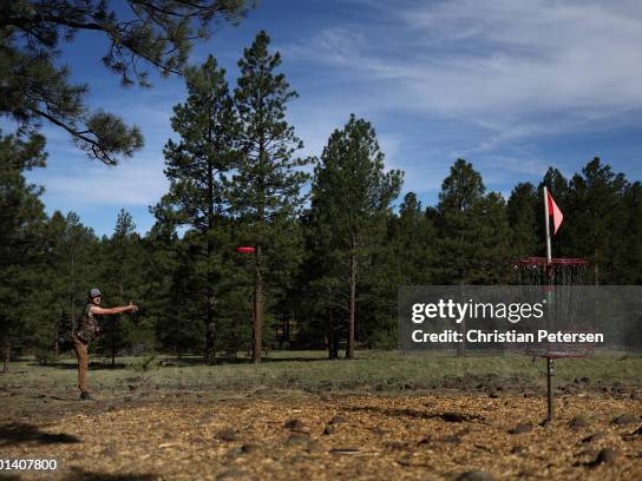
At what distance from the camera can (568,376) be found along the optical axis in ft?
54.8

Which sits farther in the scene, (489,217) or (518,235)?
(518,235)

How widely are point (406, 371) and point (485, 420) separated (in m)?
10.5

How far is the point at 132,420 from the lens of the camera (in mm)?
9335

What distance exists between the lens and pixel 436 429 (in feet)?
27.1

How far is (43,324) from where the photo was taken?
108 feet

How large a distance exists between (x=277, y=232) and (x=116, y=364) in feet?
41.5

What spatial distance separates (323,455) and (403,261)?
31.7 m

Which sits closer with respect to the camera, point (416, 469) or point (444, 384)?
point (416, 469)

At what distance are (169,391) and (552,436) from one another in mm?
8559

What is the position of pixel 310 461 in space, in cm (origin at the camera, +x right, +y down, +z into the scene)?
(-10, 230, 656)

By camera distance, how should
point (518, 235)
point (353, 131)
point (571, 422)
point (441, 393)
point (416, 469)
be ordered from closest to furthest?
point (416, 469) < point (571, 422) < point (441, 393) < point (353, 131) < point (518, 235)

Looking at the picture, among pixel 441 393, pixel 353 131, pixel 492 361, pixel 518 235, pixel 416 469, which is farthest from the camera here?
pixel 518 235

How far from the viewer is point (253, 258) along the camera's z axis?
97.2 feet

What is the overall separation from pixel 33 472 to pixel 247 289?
2327cm

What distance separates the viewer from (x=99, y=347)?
41.8 m

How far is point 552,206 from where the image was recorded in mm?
7764

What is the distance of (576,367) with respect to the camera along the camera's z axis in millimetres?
20130

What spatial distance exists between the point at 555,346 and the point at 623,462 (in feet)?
6.32

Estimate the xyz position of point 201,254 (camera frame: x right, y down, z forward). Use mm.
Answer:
(-5703, 646, 30097)

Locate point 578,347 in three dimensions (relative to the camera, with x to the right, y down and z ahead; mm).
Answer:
(3265, 1352, 7909)

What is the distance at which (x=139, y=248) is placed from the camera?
47.6 m

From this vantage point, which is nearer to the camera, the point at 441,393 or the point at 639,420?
the point at 639,420
